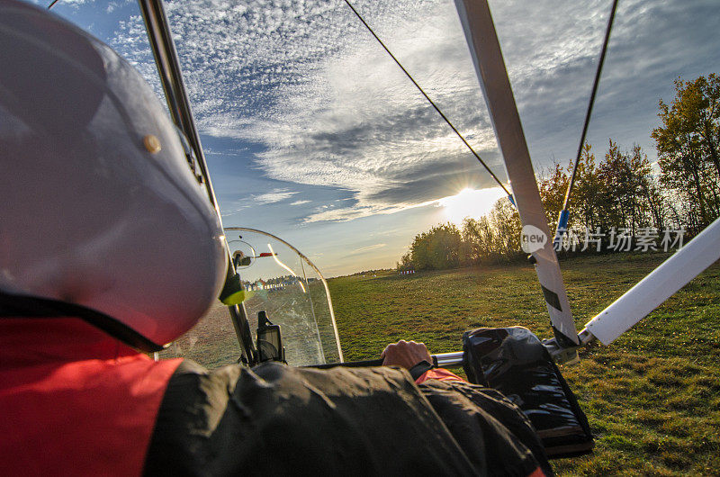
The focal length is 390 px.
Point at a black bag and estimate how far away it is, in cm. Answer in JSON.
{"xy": [529, 385], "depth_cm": 67.6}
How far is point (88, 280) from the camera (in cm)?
41.5
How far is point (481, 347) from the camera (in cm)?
73.6
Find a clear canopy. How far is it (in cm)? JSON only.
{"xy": [272, 296], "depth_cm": 107.2}
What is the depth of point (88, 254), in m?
0.41
